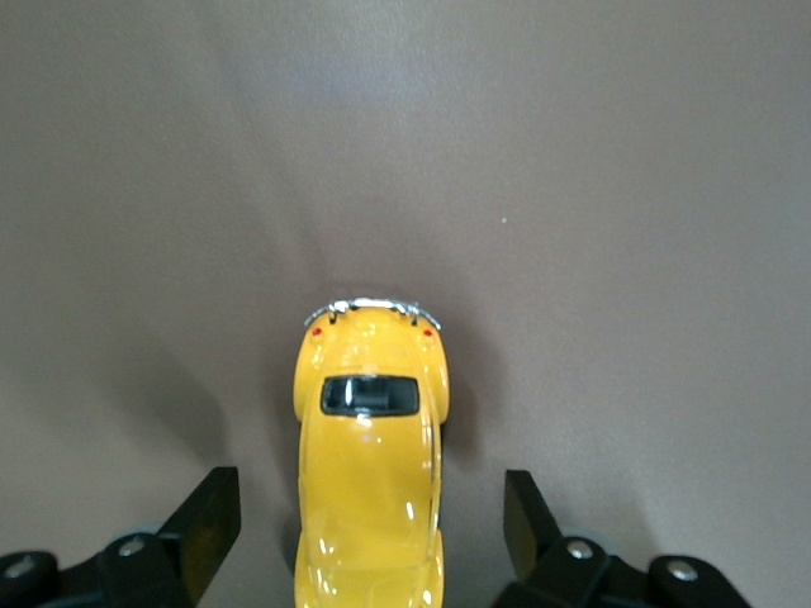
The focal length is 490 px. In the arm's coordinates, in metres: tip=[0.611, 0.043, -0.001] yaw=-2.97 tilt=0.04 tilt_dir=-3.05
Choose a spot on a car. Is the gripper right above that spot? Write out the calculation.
Car: pixel (369, 470)
Going straight down, the gripper lands at: (376, 484)
Gap right in the picture: about -0.002 m
Gap up in the picture: about 0.019 m
Picture right, in the arm's axes = (cos(yaw), sin(yaw)) = (cos(-2.97), sin(-2.97)) = (-0.985, -0.171)
Picture up, in the arm's axes = (-sin(yaw), cos(yaw)) = (0.171, -0.985)
Move = gap right * picture right + gap up * picture up = -0.002 * (-0.985, -0.171) + 0.019 * (0.171, -0.985) = (0.005, -0.018) m
New position = tip + move = (0.611, 0.043) + (0.005, -0.018) = (0.616, 0.025) m
Distance to move = sqrt(0.005^2 + (-0.018)^2) = 0.019 m
Lined up (within 0.02 m)? 0.019 < 0.02, so yes
